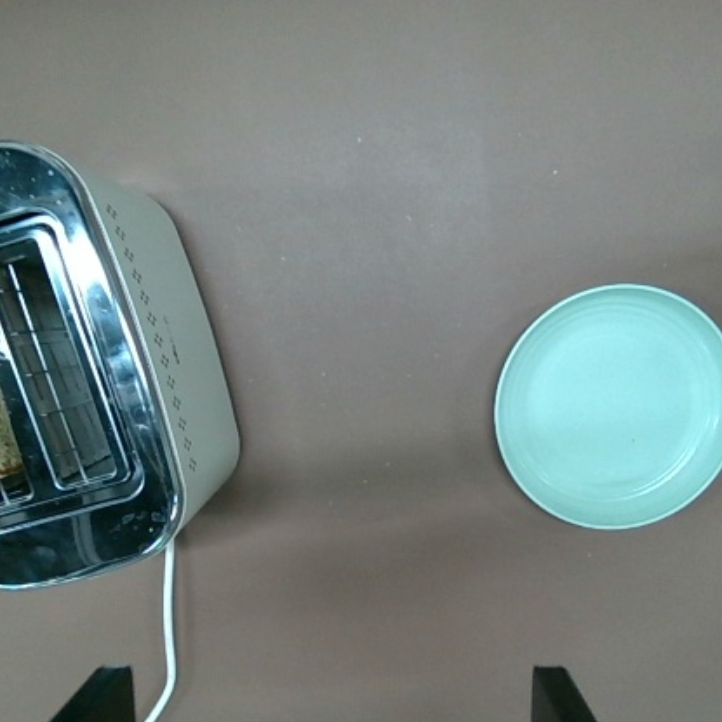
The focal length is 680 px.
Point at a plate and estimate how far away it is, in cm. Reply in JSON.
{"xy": [621, 390], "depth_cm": 55.6}
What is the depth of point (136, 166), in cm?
53.3
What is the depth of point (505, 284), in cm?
54.7
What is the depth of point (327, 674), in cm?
60.6
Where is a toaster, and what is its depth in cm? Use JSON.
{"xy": [65, 261], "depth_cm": 36.7}
